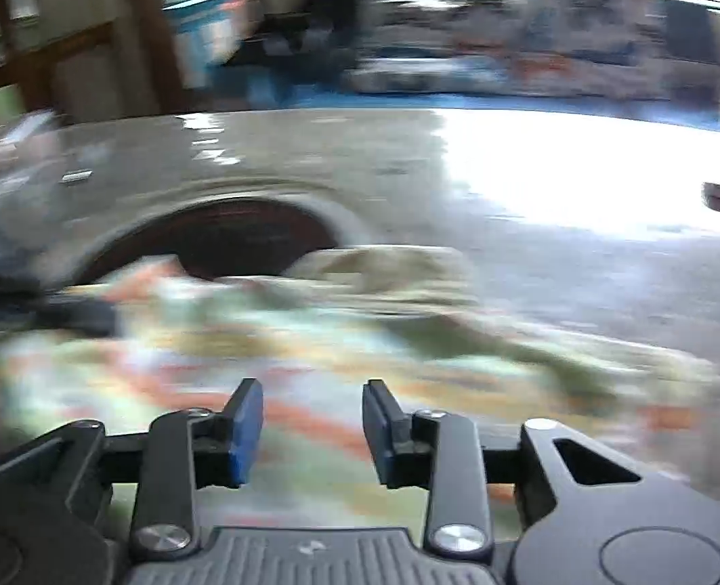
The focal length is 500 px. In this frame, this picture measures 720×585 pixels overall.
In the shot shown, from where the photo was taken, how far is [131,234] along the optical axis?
0.404 m

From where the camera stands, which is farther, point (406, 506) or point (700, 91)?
point (700, 91)

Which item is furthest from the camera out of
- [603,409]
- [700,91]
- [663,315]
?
[700,91]

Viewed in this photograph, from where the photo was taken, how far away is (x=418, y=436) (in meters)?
0.100

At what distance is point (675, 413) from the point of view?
179 mm

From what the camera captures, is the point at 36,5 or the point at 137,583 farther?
the point at 36,5

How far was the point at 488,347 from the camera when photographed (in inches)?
8.99

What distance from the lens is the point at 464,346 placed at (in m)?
0.231

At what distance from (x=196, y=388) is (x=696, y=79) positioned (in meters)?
1.986

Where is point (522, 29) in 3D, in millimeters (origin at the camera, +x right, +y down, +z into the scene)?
(598, -919, 1548)

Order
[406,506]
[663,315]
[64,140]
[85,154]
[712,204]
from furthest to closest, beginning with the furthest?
[64,140] → [85,154] → [712,204] → [663,315] → [406,506]

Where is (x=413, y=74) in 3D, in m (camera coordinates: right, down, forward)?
(0.193, -0.734, 1.593)

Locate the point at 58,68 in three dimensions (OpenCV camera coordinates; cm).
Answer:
(-184.2, -139.2, 248.5)

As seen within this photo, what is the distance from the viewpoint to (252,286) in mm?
282

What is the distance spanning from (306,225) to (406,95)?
1365 mm

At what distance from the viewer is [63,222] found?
44.0cm

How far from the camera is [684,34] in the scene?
1.402 meters

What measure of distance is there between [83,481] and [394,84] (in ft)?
5.703

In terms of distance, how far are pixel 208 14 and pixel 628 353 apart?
145.22 inches

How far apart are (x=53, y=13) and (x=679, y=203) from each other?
327.8 centimetres

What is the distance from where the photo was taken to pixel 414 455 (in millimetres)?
95

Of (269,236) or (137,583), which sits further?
(269,236)

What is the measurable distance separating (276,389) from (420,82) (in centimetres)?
159.2
